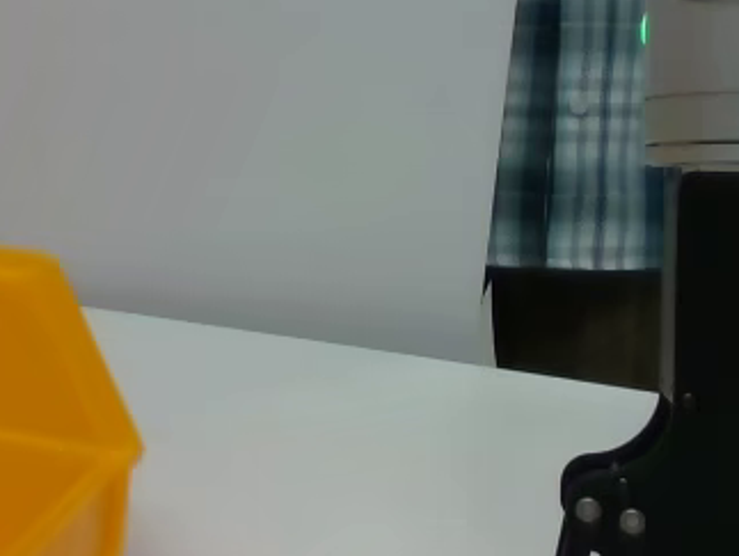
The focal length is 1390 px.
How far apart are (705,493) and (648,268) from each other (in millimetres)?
845

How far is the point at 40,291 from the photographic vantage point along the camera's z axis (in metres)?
0.43

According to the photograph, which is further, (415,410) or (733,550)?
(415,410)

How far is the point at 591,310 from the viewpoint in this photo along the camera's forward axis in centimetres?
117.7

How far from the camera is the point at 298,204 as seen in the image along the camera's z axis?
2.718ft

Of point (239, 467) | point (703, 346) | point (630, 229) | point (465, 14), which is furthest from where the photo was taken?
point (630, 229)

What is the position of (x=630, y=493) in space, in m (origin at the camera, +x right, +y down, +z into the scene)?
(0.059, 0.048, 0.326)

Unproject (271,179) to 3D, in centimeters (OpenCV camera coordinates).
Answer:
(-5.8, -5.8, 82.5)

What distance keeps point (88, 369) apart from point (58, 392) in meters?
0.01

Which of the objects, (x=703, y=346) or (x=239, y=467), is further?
(x=239, y=467)

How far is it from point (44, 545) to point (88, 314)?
0.44 metres

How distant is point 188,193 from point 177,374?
15.2 cm

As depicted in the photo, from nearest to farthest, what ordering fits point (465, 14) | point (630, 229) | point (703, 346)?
point (703, 346)
point (465, 14)
point (630, 229)

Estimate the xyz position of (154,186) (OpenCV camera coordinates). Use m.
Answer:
(-0.129, -0.055, 0.828)

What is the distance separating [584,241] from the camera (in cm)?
114.0

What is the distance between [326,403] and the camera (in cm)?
69.5

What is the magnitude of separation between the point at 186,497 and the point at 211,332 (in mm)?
239

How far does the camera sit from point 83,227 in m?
0.84

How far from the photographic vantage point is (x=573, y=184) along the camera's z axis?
1.13 metres

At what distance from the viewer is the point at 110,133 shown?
32.28 inches

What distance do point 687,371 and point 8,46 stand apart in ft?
1.92

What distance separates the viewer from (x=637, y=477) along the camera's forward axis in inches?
12.81

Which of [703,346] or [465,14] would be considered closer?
[703,346]
